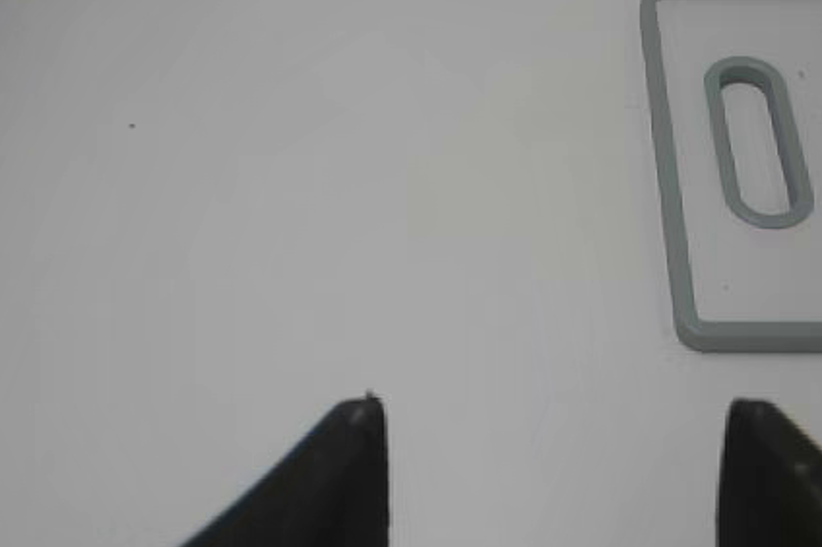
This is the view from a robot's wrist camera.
Query: sideways move needed to align with the board at x=687, y=249?
Result: right by 6.1 centimeters
Query: Still short of the board at x=687, y=249 after the jaws advance 38 centimeters straight ahead?
Result: no
